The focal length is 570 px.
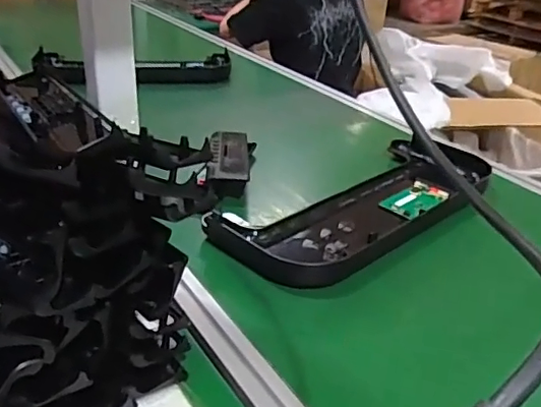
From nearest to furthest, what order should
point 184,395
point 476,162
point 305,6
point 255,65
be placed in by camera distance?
point 184,395 < point 476,162 < point 255,65 < point 305,6

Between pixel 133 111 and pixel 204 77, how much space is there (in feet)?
3.06

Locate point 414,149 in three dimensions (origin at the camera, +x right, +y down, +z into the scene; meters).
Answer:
(0.268, -0.101, 1.065)

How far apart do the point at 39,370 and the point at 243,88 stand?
115.2 centimetres

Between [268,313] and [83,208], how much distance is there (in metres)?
0.29

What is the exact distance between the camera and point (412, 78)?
2.04 m

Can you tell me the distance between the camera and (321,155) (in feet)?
5.06

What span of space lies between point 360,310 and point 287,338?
0.10 metres

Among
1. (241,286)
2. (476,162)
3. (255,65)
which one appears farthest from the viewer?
(255,65)

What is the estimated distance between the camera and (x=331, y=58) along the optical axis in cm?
200.4

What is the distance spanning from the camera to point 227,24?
2.05m

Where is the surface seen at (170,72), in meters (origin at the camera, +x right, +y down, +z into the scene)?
(-0.253, -0.330, 1.447)

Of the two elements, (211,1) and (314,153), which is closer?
(314,153)

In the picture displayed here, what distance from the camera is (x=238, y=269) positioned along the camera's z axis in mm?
739

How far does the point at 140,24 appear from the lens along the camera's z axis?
253.8cm

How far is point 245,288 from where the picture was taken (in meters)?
0.70

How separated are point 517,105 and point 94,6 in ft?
6.74

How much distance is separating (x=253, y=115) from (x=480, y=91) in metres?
1.39

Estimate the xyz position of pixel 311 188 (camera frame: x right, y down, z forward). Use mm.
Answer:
(113, -41, 1575)

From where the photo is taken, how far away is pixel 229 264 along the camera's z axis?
2.449ft

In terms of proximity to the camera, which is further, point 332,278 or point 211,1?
point 211,1

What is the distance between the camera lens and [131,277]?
19.68 inches
